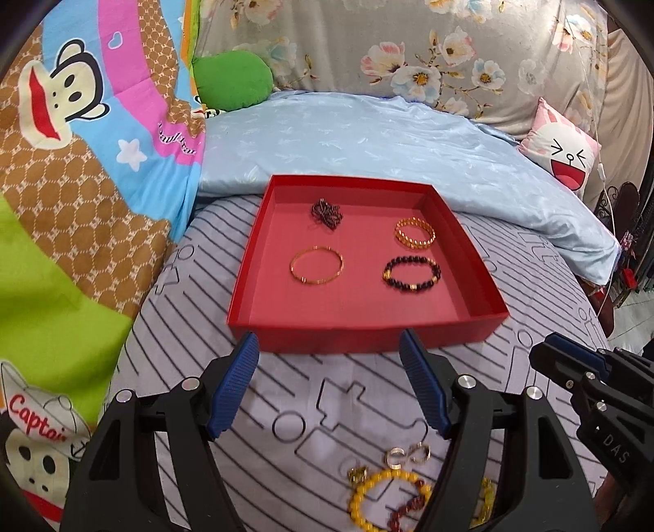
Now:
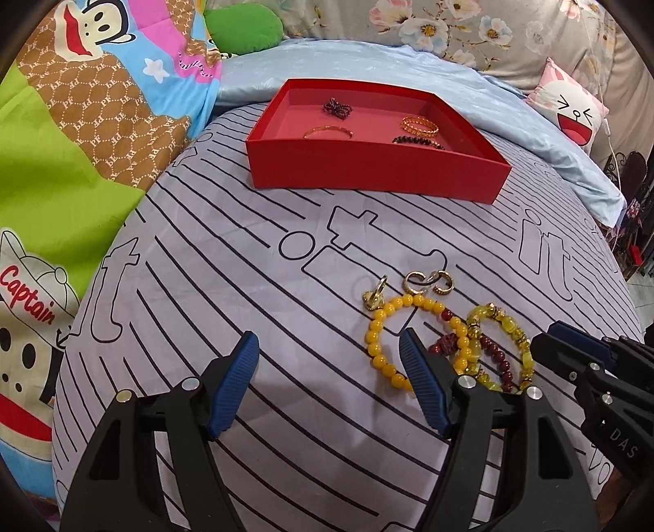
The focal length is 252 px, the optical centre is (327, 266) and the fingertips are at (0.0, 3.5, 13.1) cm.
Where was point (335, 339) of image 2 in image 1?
[325, 507]
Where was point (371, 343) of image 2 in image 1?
[353, 510]
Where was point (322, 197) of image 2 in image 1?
[311, 366]
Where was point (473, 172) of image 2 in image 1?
[467, 327]
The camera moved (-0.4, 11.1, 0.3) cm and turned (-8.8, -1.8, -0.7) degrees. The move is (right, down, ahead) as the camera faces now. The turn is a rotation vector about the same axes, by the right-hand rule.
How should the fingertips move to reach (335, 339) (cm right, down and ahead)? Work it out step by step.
Match in image 1: (325, 507)
Lens distortion: too large to triangulate
Depth ≈ 13.9 cm
Right of the camera ≈ 0.5 cm
Down from the camera ≈ 4.2 cm
Offset = (right, down, depth) - fingertips = (0.5, 4.2, 13.9) - (0.0, 3.5, 13.1) = (0.5, 0.7, 0.8) cm
Is that point where the fingertips would close? maybe
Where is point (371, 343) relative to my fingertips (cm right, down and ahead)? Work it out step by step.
Match in image 1: (353, 510)
Lens distortion: too large to triangulate
Depth ≈ 13.5 cm
Right of the camera ≈ 2.5 cm
Down from the camera ≈ 4.3 cm
Offset = (right, down, depth) - fingertips = (2.5, 4.3, 13.5) - (0.0, 3.5, 13.1) = (2.5, 0.8, 0.4) cm
Is that point where the fingertips would close? maybe
